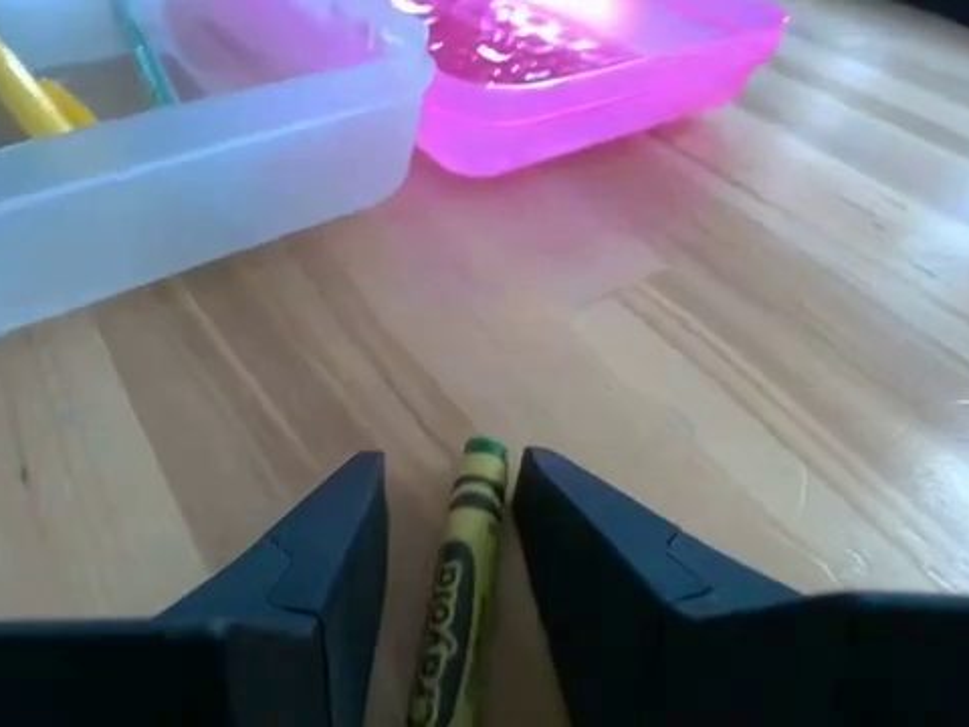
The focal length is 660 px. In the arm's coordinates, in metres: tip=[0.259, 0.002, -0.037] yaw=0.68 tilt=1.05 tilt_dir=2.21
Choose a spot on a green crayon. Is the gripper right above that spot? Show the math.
Green crayon: pixel (465, 546)
Spot straight below the gripper: (451, 476)
Error right in the picture ≈ 0.001 m
Error up in the picture ≈ -0.015 m
Picture right, in the arm's axes = (cos(yaw), sin(yaw)) = (cos(0.68), sin(0.68)) = (0.778, 0.629)
Picture up, in the arm's axes = (-sin(yaw), cos(yaw)) = (-0.629, 0.778)
Move = error right × picture right + error up × picture up = 0.001 × (0.778, 0.629) + (-0.015) × (-0.629, 0.778) = (0.010, -0.011) m
Goal = tip + move = (0.259, 0.002) + (0.010, -0.011) = (0.269, -0.009) m
Length of the move = √(0.010² + (-0.011)²) = 0.015 m
Lined up (within 0.02 m)? 0.015 < 0.02, so yes
